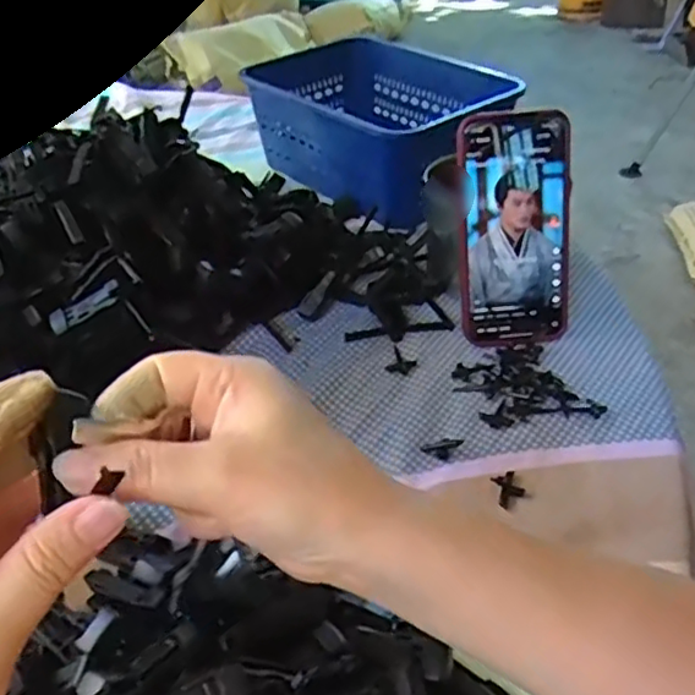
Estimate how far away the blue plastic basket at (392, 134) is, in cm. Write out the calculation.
Edges: (243, 72), (525, 87)
Physical span across the line of sight ≈ 28.6 cm
Apparent span = √((525 − 243)² + (87 − 72)²) = 282 px
Focal length ≈ 720 px
Depth = focal length × physical span ÷ apparent span = 720 × 28.6 ÷ 282 = 73.0 cm
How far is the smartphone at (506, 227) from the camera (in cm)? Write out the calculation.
Edges: (512, 109), (512, 343)
Physical span across the line of sight ≈ 16.4 cm
Apparent span = 343 − 109 = 234 px
Depth = focal length × physical span ÷ apparent span = 720 × 16.4 ÷ 234 = 50.5 cm
